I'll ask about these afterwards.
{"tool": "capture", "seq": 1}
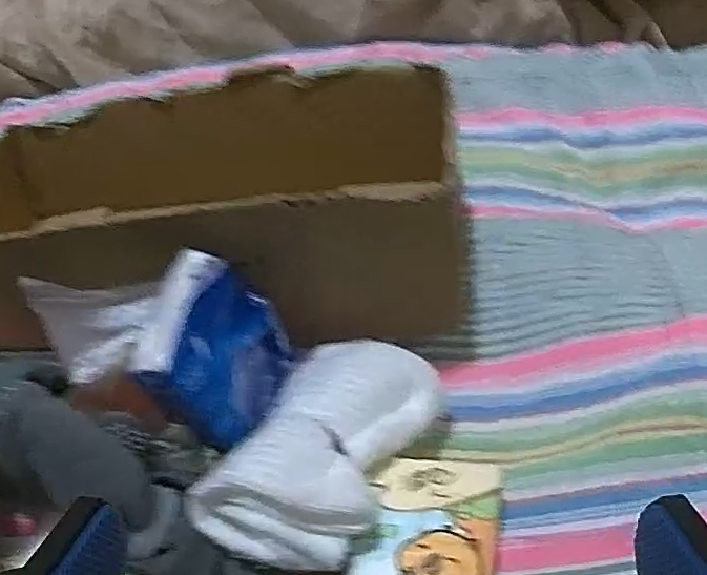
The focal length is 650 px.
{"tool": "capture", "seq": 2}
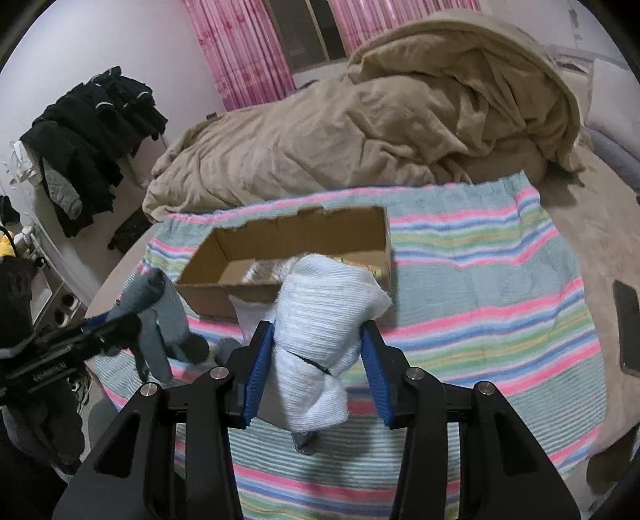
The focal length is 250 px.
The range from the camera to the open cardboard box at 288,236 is 338 mm.
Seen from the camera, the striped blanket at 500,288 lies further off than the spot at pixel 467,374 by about 44 mm.
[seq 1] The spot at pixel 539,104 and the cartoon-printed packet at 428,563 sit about 292 mm from each other.
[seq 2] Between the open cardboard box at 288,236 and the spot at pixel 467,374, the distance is 277 mm.
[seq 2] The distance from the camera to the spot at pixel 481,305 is 213 mm.
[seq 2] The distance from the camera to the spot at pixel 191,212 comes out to 644 mm.
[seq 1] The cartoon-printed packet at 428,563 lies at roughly 181 mm from the camera.
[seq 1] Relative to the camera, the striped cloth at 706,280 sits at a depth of 262 mm.
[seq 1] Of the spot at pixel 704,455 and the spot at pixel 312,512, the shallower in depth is the spot at pixel 312,512.
